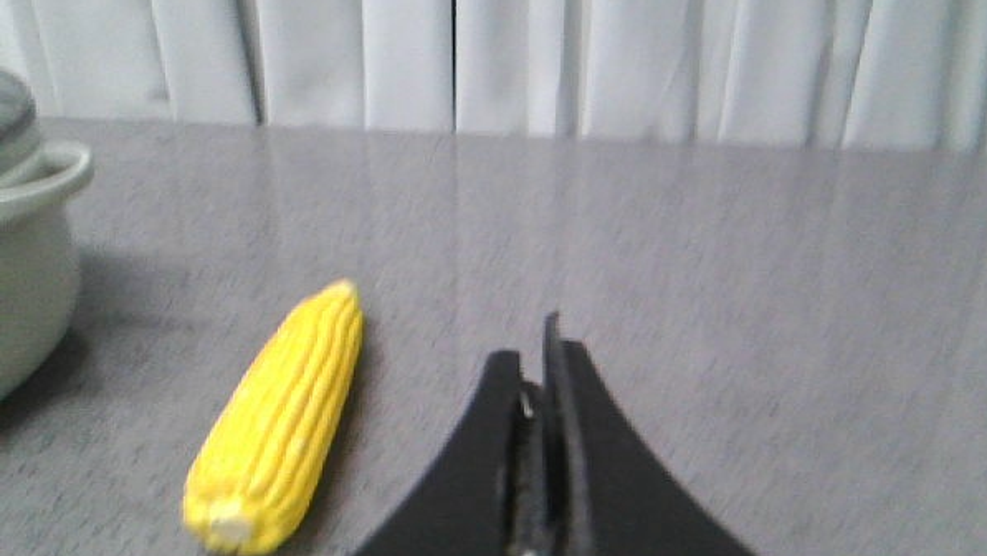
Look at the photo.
The gap from the gripper tips to the pot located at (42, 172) is around 38 cm.
